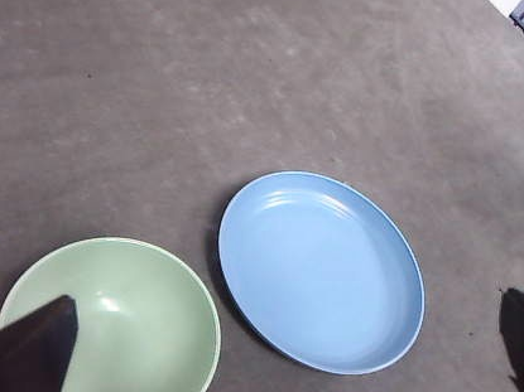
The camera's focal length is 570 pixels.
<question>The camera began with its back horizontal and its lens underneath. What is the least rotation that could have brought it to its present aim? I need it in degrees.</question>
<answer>43</answer>
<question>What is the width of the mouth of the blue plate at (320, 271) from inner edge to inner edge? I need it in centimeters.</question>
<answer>18.9</answer>
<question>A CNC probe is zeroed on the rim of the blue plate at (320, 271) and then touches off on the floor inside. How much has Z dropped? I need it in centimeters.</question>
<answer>1.8</answer>
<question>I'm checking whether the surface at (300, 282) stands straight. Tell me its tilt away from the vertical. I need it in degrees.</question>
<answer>88</answer>
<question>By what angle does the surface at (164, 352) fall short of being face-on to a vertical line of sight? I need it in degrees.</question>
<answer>35</answer>
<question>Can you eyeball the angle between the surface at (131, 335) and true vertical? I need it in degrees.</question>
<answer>82</answer>
